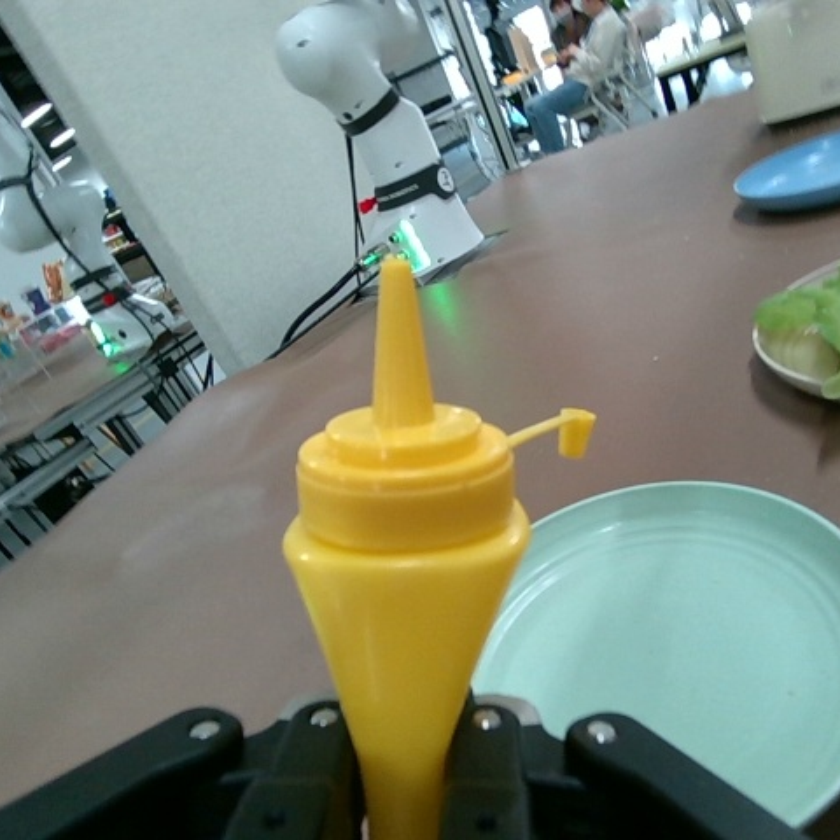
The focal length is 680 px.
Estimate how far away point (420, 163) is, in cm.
100.9
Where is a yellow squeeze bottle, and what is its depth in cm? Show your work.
Location: (405, 541)
Opposite edges: (298, 514), (502, 592)
Apparent span = sqrt((502 - 298)**2 + (592 - 514)**2) = 218 px
Real span ~ 3.6 cm
Distance = focal length * real span / apparent span = 680 * 3.6 / 218 = 11.2 cm
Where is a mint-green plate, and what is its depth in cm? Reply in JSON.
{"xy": [704, 611], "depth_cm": 30.5}
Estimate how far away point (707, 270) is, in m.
0.65
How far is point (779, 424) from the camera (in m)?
0.41
